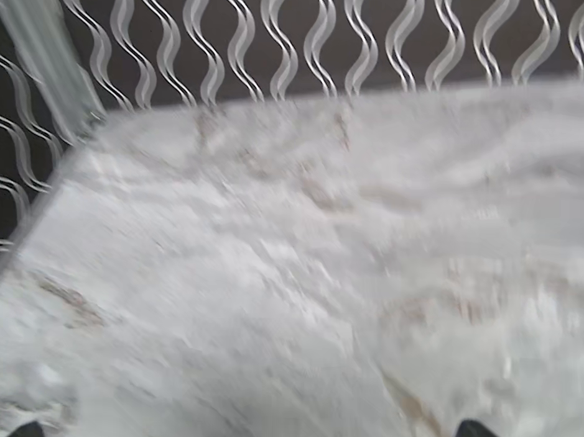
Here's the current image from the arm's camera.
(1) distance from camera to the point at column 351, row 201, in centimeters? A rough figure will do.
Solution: Estimated at 33 cm.
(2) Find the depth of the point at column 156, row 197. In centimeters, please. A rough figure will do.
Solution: It's roughly 35 cm from the lens.
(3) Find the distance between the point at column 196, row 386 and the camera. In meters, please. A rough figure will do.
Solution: Around 0.23 m.
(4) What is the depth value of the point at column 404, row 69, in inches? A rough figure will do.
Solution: Its depth is about 18 in.
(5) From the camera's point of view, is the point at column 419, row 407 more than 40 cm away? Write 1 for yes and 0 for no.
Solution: 0
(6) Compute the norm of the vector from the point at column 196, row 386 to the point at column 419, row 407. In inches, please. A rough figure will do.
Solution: Looks like 5 in.
